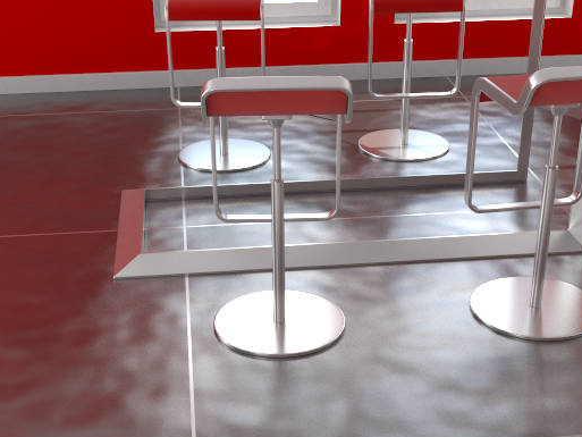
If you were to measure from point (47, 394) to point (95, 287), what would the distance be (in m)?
0.65

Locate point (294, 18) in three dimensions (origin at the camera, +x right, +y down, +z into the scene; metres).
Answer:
(0.02, -1.10, 5.67)

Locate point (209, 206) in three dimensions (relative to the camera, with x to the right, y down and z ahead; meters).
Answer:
(-0.33, -0.05, 4.06)

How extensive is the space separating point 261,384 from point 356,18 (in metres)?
3.16

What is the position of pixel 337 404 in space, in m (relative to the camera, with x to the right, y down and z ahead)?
(0.13, 0.52, 2.76)

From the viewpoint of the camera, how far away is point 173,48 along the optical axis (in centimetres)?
553

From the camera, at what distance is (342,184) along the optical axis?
4.18m

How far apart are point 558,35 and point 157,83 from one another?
2.26 metres

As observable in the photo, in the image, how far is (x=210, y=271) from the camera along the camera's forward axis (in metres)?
3.50

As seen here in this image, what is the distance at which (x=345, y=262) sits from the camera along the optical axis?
3548mm

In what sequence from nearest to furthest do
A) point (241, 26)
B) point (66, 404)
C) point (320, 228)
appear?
point (66, 404)
point (320, 228)
point (241, 26)

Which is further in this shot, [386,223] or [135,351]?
[386,223]

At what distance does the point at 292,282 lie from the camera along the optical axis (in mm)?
3442

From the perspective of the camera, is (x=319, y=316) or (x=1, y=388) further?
(x=319, y=316)

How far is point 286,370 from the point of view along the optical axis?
292 centimetres

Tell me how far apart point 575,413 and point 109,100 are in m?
3.39

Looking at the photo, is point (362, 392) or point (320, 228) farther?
point (320, 228)

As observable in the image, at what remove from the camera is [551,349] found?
302 cm

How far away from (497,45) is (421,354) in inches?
124

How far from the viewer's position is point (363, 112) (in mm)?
5148

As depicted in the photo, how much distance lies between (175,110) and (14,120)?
804mm

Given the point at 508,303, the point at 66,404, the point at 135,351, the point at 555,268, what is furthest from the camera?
the point at 555,268

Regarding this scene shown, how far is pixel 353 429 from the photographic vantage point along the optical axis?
2651mm
